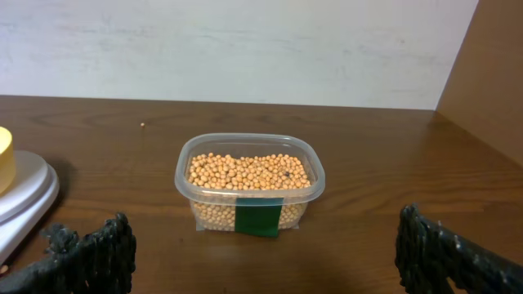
<question>Report fingertip-to-green label at column 257, row 217 range.
A) 55 centimetres
B) 31 centimetres
C) 95 centimetres
D) 18 centimetres</question>
<answer>D) 18 centimetres</answer>
<question>How far apart sideways are the gripper tips and the scale at column 28, row 197, and in what direction?
A) left: 24 centimetres
B) right: 24 centimetres</question>
<answer>A) left: 24 centimetres</answer>
<question>How far is the scale at column 28, row 197 beyond where the jaws currently end, along the gripper axis?
A) 22 centimetres
B) 11 centimetres
C) 7 centimetres
D) 15 centimetres</question>
<answer>D) 15 centimetres</answer>
